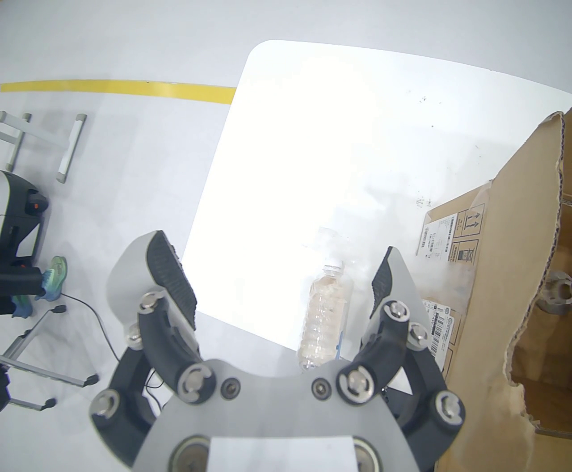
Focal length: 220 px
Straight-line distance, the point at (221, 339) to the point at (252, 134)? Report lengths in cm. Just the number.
94.2

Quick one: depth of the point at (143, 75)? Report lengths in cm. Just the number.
127.9

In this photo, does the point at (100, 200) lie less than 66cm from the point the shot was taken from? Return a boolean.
False

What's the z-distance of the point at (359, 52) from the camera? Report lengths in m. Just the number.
0.401

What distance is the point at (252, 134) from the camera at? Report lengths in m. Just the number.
0.433

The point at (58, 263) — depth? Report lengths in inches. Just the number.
48.5

